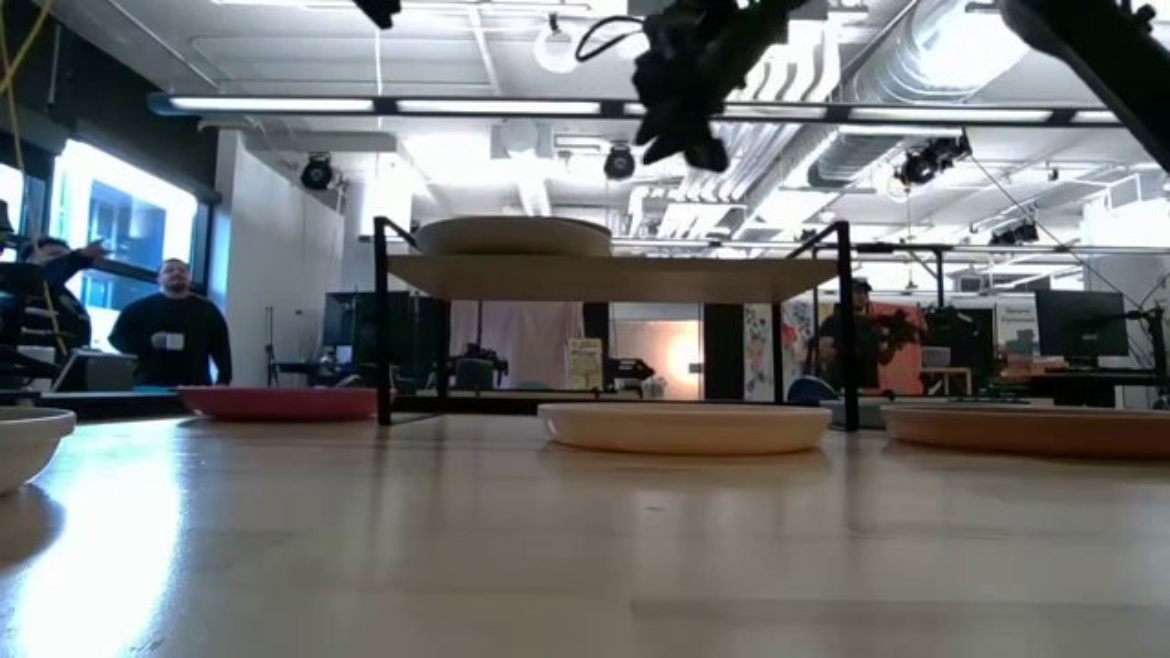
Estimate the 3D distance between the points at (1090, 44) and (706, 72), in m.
0.302
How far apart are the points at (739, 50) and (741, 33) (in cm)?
2.4
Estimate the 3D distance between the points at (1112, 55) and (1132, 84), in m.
0.027
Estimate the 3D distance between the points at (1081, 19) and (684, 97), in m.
0.306
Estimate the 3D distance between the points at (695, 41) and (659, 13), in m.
0.045
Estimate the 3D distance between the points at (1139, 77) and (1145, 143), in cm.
4.9
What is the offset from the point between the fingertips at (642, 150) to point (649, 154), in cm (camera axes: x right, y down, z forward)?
0.8, 0.2, 0.7
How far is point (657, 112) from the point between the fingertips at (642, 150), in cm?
3.9
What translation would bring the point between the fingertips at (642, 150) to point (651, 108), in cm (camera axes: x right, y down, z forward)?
0.9, -4.1, -0.4
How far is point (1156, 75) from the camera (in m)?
0.419
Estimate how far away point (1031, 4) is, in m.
0.456
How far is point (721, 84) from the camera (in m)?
0.608
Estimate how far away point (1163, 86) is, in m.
0.416
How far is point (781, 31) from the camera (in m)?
0.632
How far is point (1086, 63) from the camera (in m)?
0.445
